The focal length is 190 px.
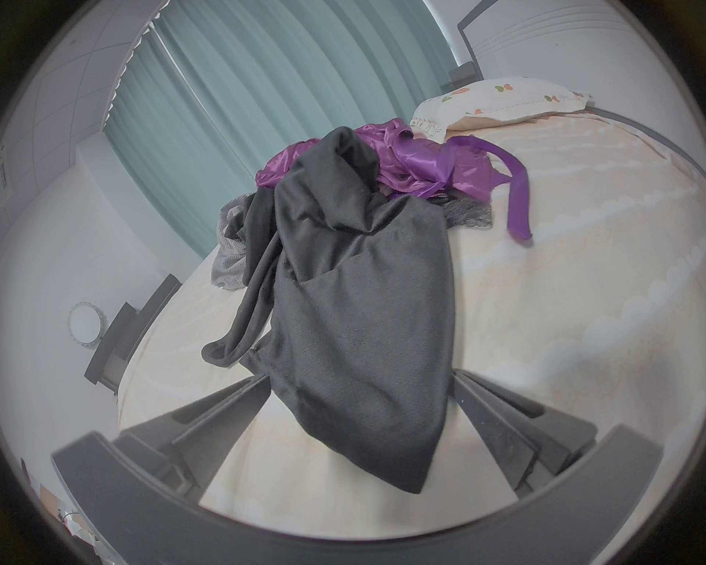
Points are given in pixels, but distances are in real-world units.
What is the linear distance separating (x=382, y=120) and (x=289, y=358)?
1.426 meters

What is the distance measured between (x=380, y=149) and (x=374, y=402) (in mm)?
249

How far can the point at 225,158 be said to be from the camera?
4.088ft

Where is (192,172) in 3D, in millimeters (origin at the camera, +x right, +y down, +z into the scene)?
(-1550, -1065, 1327)

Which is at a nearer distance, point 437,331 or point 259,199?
point 437,331

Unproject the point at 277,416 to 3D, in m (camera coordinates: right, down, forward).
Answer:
(-0.050, 0.088, 0.105)

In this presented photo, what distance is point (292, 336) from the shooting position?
0.127m

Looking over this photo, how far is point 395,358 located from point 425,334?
2.0 cm

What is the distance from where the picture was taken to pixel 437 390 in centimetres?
7.3

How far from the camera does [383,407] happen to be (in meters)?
0.077

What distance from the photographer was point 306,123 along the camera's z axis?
105.1 centimetres

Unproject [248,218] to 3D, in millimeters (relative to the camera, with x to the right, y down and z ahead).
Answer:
(-122, -75, 199)

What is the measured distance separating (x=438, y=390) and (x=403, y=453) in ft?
0.103

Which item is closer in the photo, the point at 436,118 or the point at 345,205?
the point at 345,205

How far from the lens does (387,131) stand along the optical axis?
194mm

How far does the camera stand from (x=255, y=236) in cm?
20.3

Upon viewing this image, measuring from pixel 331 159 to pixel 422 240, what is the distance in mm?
118

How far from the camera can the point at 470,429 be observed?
5.9 centimetres

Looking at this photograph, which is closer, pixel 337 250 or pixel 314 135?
pixel 337 250

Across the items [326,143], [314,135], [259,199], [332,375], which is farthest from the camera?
[314,135]

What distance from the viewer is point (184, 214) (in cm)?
170.7

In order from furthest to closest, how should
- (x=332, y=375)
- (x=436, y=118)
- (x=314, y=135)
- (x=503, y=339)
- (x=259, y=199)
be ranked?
(x=314, y=135) → (x=436, y=118) → (x=259, y=199) → (x=332, y=375) → (x=503, y=339)
